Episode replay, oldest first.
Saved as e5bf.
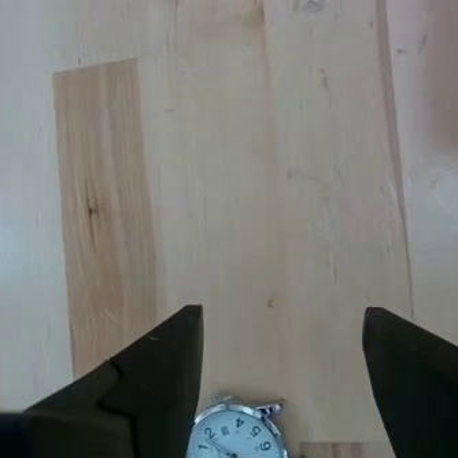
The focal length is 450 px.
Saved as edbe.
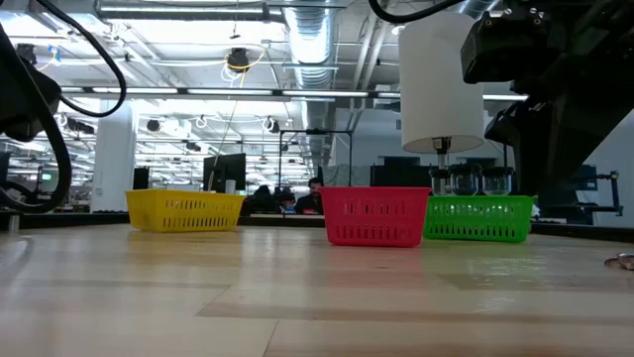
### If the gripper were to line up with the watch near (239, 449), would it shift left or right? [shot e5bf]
Looks like left.

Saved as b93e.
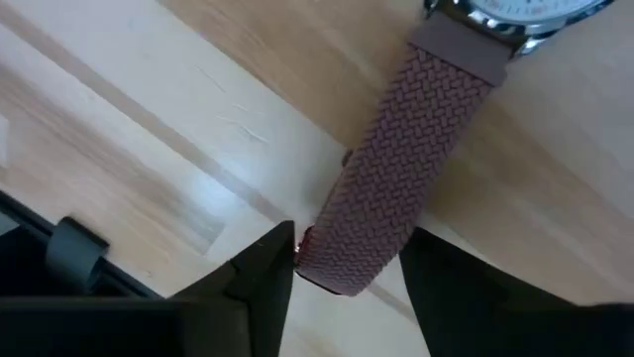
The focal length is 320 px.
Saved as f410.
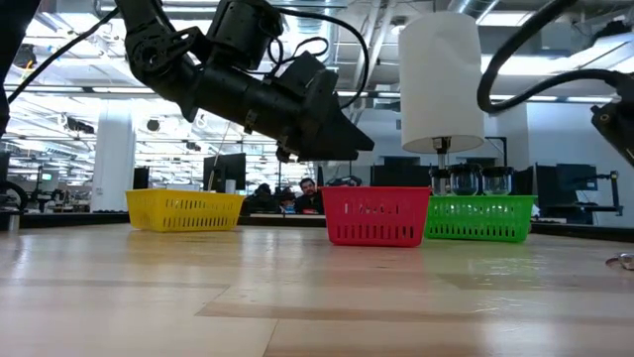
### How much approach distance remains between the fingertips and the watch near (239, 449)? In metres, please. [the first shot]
Around 0.028 m forward.

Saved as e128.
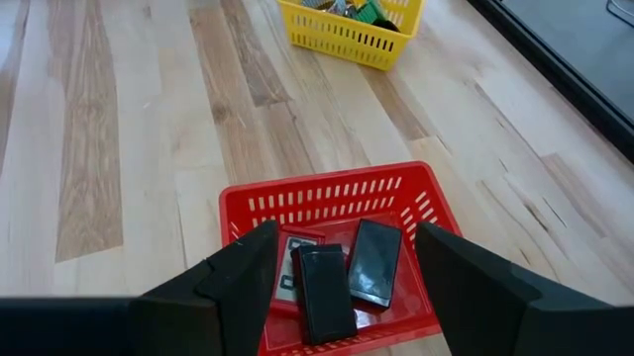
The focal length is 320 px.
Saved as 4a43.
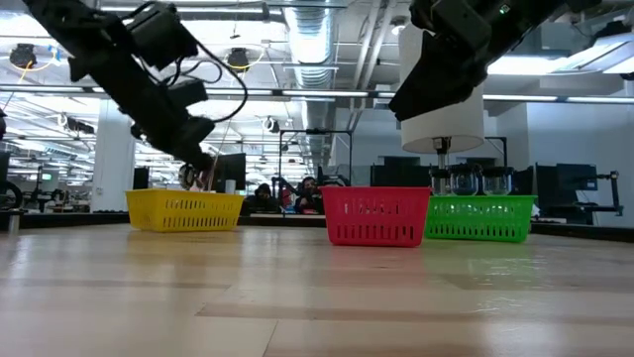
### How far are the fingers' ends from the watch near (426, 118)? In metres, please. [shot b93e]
About 0.056 m from the watch near (426, 118).

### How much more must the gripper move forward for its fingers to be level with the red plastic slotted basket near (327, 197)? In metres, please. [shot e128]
Roughly 0.130 m ahead of the tips.

